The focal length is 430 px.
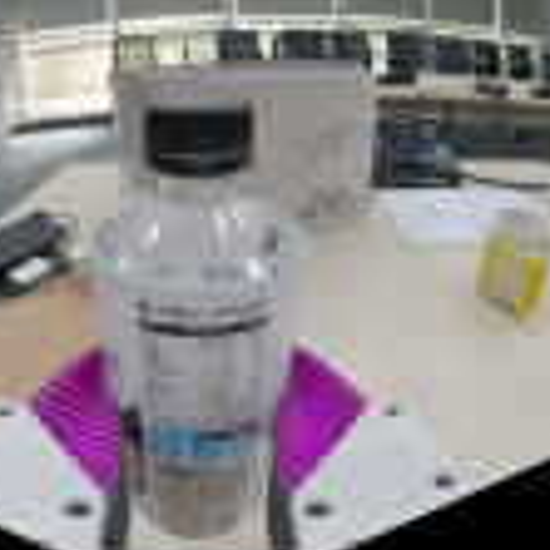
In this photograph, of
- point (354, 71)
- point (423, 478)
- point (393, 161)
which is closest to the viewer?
point (423, 478)

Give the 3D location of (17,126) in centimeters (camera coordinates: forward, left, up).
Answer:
(415.4, 297.2, 162.6)

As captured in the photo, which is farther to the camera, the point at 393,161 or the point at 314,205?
the point at 393,161

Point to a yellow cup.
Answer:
[517, 270]

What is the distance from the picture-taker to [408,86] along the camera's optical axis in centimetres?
187.7

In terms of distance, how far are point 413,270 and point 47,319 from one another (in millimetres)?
418

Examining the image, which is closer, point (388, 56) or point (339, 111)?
point (339, 111)

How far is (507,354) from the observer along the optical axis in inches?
14.71

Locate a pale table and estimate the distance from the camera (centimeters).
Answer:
(388, 329), 42.0 centimeters

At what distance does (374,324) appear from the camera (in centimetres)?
42.6

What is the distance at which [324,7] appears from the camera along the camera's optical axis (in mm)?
4521

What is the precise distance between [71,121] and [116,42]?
3.515 ft

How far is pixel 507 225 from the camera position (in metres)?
0.451

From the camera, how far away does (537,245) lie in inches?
15.36

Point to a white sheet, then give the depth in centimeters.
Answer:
[443,215], 63.7 centimeters

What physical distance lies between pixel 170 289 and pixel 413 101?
1.941 meters

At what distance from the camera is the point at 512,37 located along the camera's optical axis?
5.072 metres

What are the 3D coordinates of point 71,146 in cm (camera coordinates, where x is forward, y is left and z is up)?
(373.7, 196.5, 120.4)

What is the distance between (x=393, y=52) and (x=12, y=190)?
448.1 centimetres

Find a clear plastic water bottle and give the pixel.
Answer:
[195,319]

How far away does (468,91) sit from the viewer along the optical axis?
185.6 cm
